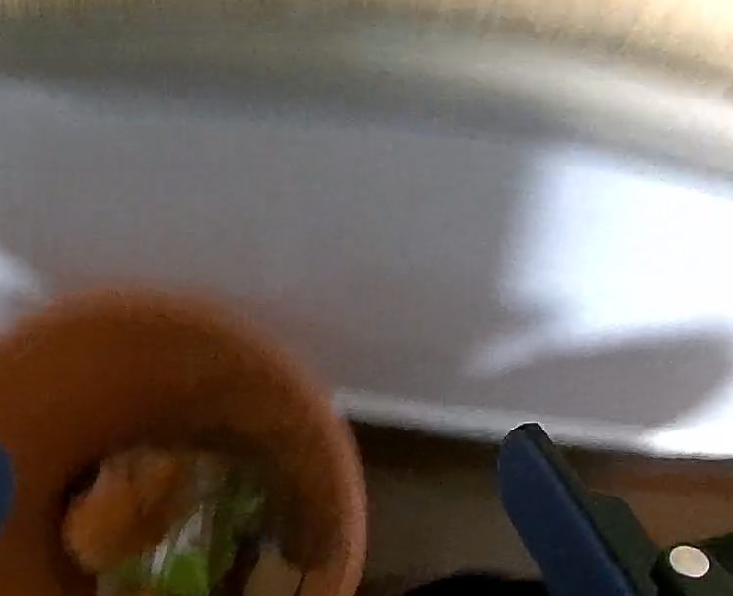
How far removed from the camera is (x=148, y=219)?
0.847 feet

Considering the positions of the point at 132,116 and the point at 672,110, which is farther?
the point at 132,116

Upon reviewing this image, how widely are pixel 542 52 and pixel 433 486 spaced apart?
0.41 meters

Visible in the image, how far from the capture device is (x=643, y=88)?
140mm

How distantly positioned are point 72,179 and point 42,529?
265 mm

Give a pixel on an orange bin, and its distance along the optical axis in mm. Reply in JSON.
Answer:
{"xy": [143, 515], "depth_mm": 398}

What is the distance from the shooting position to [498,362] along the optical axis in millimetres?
367

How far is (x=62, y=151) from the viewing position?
0.697ft

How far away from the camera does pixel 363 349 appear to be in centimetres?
37.4

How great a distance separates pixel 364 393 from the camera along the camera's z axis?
0.46m

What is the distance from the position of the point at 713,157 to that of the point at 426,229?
0.12 metres

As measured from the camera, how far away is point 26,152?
0.21 meters

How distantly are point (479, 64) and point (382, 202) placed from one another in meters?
0.09

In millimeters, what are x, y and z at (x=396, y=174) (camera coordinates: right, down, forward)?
(11, -42, 208)

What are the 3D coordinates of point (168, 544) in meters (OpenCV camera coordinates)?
(-0.138, 0.182, 0.401)

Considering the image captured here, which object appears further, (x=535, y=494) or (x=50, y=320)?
(x=50, y=320)

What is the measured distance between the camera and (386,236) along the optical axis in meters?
0.25

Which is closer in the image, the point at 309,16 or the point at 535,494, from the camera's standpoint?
the point at 535,494
